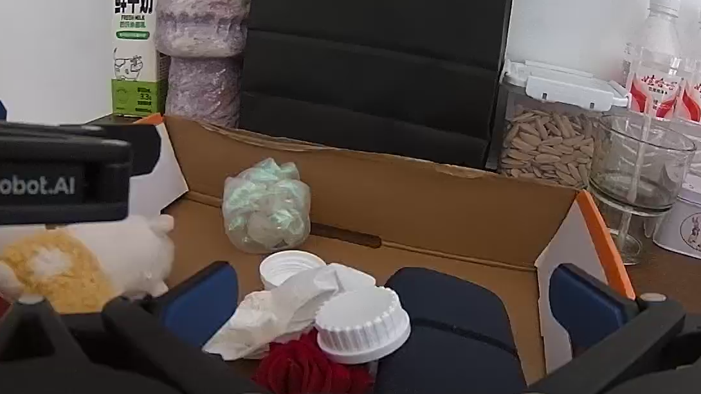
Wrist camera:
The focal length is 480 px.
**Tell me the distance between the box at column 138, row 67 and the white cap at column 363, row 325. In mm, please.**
~502 millimeters

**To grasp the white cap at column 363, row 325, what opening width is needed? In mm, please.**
~39 millimeters

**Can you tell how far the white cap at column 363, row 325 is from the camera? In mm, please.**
~185 millimeters

